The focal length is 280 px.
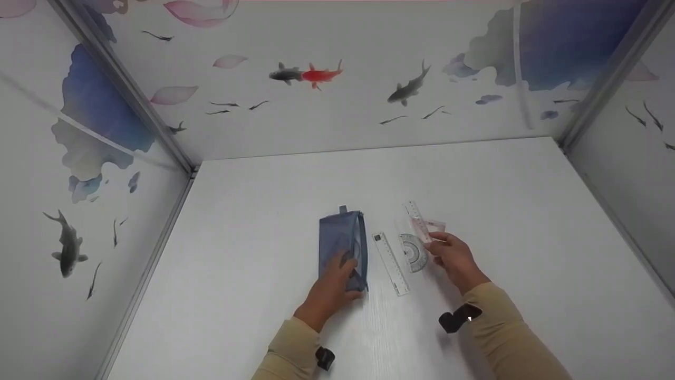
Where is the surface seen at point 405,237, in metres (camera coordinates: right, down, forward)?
(0.178, 0.117, 0.688)

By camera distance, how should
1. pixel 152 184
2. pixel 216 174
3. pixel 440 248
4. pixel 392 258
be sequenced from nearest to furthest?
pixel 440 248 → pixel 392 258 → pixel 152 184 → pixel 216 174

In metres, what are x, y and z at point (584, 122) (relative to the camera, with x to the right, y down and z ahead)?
(0.700, -0.186, 0.779)

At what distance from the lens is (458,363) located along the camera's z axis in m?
0.51

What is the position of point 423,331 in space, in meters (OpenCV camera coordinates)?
(0.179, 0.280, 0.552)

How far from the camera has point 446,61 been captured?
2.237 feet

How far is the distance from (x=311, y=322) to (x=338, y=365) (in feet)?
0.43

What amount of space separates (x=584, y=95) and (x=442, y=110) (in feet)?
1.19

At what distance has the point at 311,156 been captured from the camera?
2.973ft

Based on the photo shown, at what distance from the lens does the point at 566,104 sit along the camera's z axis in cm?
76.6

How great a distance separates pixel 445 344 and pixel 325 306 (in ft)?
0.82

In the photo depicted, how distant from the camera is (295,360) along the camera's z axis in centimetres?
44.4

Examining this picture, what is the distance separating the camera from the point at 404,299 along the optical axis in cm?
59.5

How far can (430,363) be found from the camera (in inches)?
20.37

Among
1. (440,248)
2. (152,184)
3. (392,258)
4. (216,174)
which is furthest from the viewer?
(216,174)

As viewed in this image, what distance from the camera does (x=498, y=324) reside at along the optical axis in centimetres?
42.6

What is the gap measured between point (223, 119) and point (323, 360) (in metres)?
0.69

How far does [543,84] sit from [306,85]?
23.99 inches

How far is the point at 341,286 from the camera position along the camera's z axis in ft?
1.73

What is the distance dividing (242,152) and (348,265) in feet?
1.86

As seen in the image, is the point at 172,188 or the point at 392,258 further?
the point at 172,188

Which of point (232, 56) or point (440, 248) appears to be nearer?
point (440, 248)
